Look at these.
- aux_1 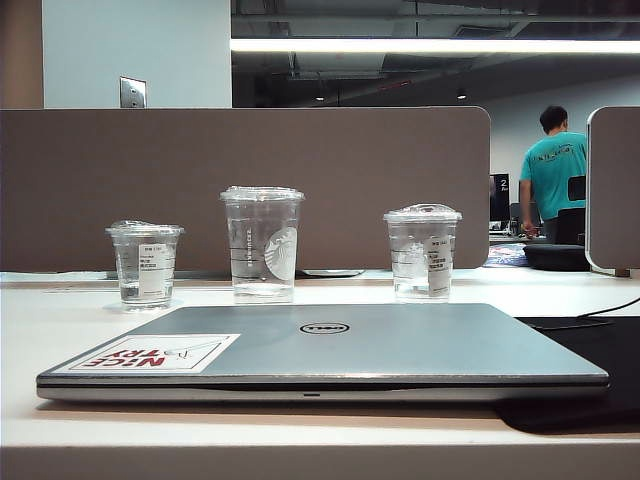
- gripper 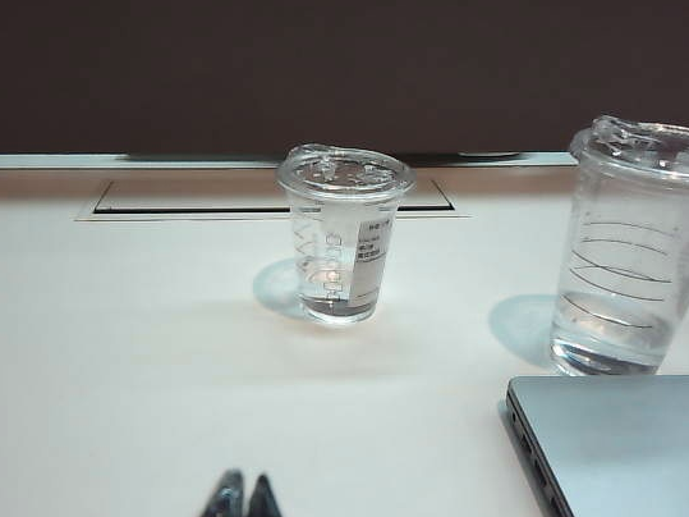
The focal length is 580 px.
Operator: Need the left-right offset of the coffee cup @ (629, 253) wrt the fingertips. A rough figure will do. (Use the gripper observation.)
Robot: Right by 18 centimetres.
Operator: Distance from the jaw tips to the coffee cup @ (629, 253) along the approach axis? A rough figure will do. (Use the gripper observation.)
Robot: 22 centimetres.
